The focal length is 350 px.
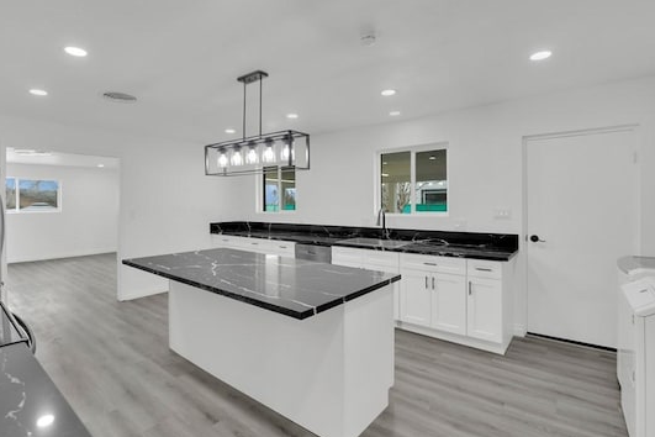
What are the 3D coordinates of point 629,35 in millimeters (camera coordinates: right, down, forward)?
(1907, -1163, 2292)

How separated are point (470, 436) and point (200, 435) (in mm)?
1608

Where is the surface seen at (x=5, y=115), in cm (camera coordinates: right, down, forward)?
(-369, -118, 380)

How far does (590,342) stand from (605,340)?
117 mm

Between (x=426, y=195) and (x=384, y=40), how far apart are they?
97.9 inches

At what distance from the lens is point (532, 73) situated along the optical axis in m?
2.91

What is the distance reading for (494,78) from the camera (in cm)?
300

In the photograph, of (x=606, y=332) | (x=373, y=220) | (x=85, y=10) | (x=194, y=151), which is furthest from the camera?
(x=194, y=151)

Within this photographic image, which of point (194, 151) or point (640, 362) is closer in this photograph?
point (640, 362)

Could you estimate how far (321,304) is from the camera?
1.73 metres

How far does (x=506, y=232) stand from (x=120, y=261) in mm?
4953

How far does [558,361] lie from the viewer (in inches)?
125

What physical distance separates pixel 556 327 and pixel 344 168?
302 cm

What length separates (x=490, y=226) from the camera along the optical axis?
3862 millimetres

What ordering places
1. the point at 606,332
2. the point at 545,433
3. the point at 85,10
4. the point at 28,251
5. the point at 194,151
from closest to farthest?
the point at 85,10 → the point at 545,433 → the point at 606,332 → the point at 194,151 → the point at 28,251

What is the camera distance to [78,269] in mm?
6907

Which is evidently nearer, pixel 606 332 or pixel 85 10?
pixel 85 10

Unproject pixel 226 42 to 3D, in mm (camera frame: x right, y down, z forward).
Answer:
(-662, -1146, 2226)

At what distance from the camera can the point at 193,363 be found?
296cm

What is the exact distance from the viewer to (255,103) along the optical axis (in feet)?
11.7

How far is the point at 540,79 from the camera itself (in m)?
3.06

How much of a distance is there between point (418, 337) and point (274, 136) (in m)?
2.57

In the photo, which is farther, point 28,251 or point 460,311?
point 28,251
